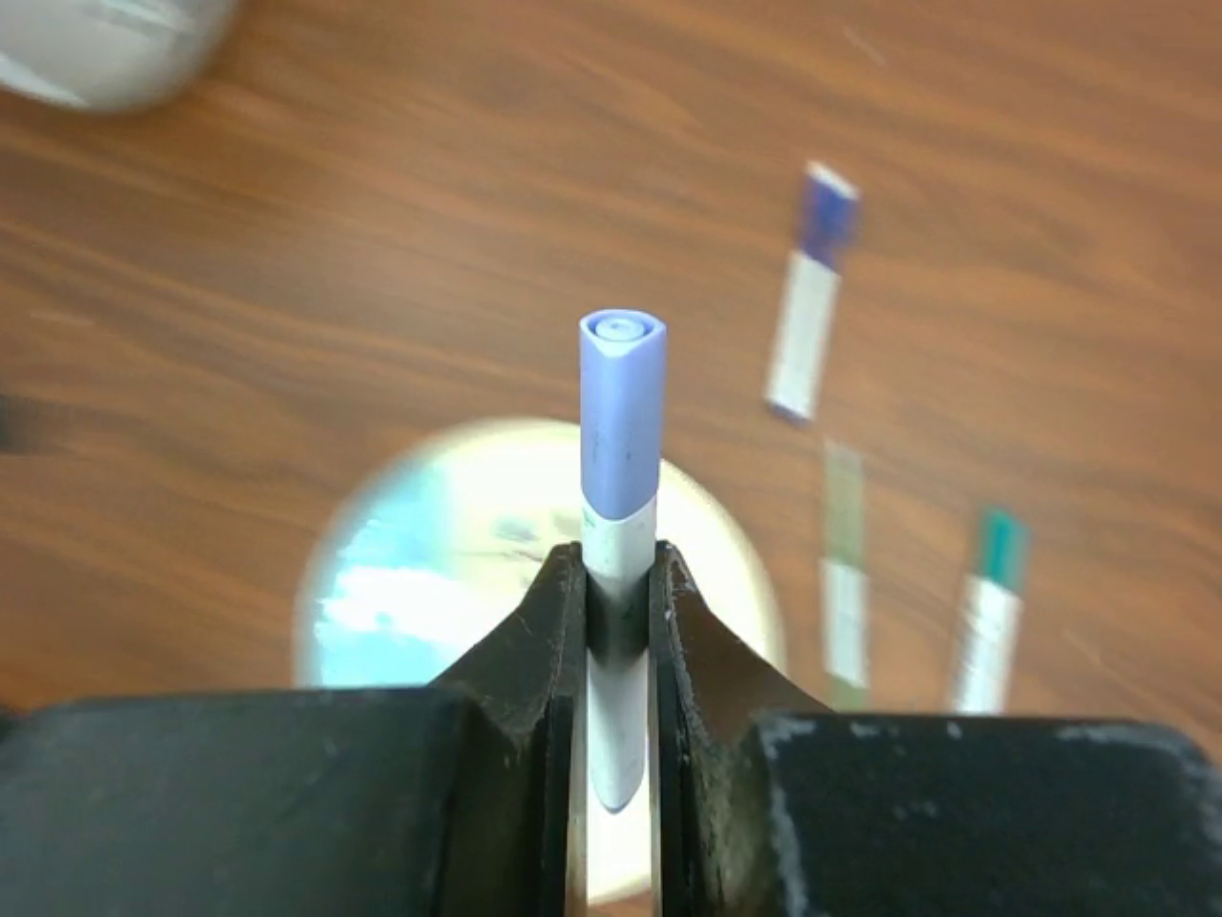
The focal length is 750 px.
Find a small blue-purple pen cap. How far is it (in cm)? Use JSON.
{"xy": [621, 342], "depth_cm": 10.2}
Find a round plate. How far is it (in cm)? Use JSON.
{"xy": [451, 530], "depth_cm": 34.2}
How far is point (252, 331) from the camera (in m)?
0.366
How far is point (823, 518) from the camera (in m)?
0.331
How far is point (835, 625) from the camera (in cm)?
32.6
